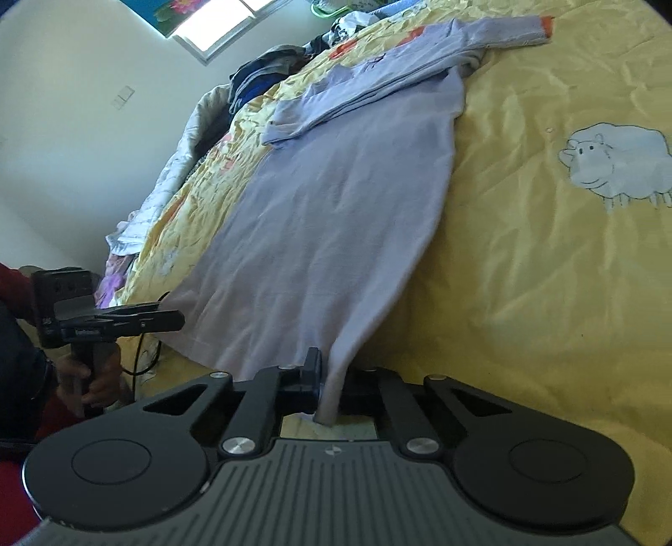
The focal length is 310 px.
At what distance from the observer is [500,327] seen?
0.119 metres

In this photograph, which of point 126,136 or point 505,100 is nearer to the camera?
point 505,100

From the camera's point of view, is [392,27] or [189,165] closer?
[392,27]

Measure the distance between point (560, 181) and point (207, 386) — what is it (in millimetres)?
183

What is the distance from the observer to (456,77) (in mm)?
231

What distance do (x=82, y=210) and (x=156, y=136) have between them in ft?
2.661

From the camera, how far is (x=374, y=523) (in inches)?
1.47

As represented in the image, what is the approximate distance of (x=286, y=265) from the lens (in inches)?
9.30

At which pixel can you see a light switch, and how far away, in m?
[123,97], 1.552 m

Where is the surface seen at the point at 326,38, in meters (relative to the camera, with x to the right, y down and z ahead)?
(-0.020, -1.005, 1.009)

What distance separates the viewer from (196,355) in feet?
0.812

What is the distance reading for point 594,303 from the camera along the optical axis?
0.092 m

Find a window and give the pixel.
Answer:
(227, 25)

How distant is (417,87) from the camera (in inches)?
10.81

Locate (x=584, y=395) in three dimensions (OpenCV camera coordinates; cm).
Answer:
(9.5, 4.3, 8.3)

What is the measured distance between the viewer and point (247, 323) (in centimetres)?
21.6

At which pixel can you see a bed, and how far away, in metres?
[524, 261], 0.124 metres

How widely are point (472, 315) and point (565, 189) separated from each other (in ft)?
0.282

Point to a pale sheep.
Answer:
(615, 161)

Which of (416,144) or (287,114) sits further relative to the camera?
(287,114)

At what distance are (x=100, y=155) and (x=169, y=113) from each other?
605 millimetres
